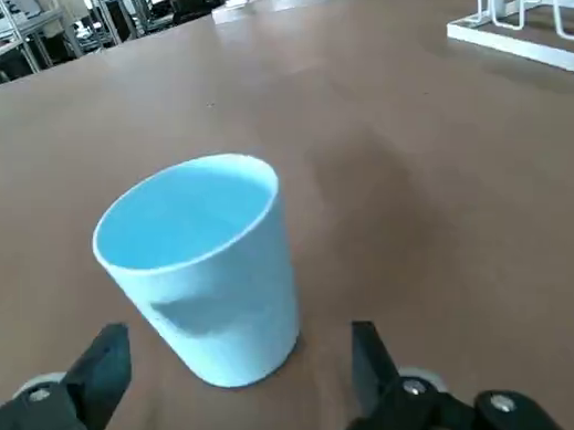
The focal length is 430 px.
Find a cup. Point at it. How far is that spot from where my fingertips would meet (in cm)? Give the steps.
Where the fingertips would meet: pixel (243, 328), depth ≈ 15.6 cm
Cup: pixel (192, 242), depth ≈ 20.6 cm
Ahead = object depth − fingertip depth = 20.6 − 15.6 = 5.0 cm
Right of the fingertips ≈ -2.7 cm
Down from the fingertips ≈ -2.4 cm
Distance = √(ahead² + right² + down²) = √(5.0² + (-2.7)² + (-2.4)²) = 6.2 cm
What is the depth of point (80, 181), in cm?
43.2
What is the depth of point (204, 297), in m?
0.145
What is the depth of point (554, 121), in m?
0.300
